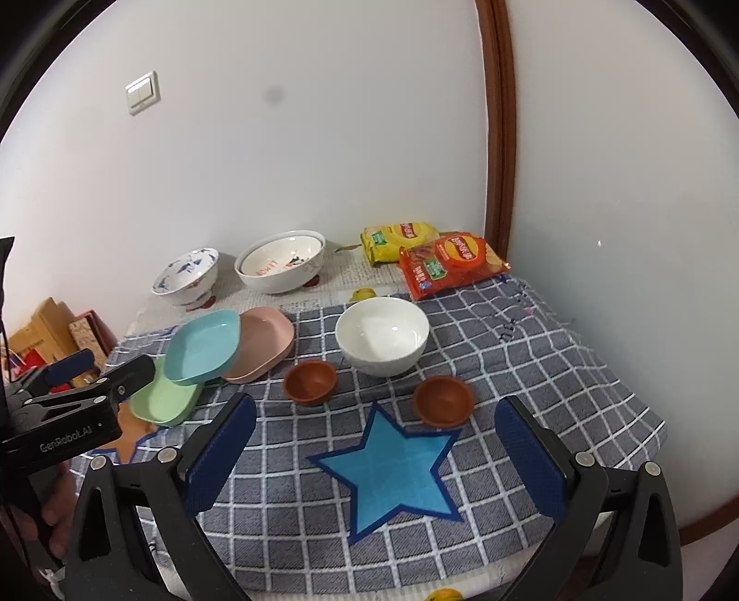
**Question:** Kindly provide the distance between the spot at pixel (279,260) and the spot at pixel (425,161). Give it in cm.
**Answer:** I get 41.1 cm.

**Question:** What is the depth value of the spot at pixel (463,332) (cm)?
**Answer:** Its depth is about 41.9 cm.

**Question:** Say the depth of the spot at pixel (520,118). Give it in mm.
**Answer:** Approximately 473 mm.

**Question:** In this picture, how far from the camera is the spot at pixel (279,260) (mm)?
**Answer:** 622 mm or so.

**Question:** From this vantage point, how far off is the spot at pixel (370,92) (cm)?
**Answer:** About 47.5 cm.

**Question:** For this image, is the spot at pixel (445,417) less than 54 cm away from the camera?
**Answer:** Yep.

